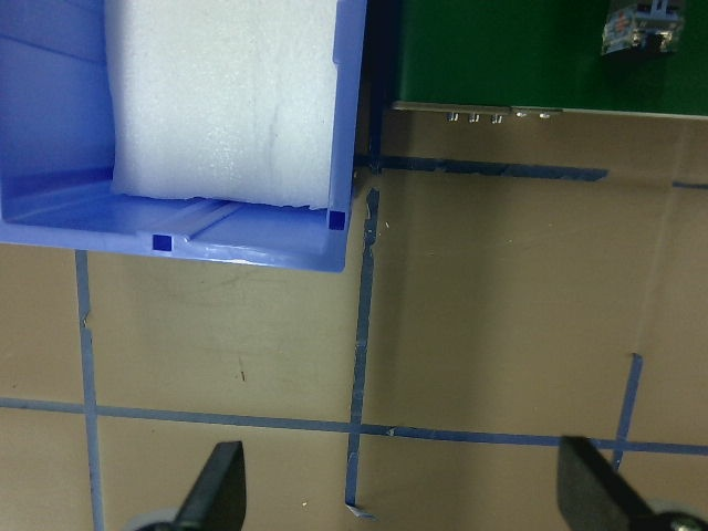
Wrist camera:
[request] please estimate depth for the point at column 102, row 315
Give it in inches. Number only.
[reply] 17.4
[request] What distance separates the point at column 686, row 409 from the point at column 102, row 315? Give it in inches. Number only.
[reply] 20.4
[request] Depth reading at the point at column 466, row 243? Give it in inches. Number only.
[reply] 16.4
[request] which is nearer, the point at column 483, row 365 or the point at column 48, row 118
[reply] point at column 48, row 118
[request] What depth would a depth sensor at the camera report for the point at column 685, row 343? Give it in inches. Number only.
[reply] 17.1
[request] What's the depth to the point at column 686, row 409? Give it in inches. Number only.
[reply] 17.8
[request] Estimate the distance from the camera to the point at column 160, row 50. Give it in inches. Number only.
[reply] 14.5
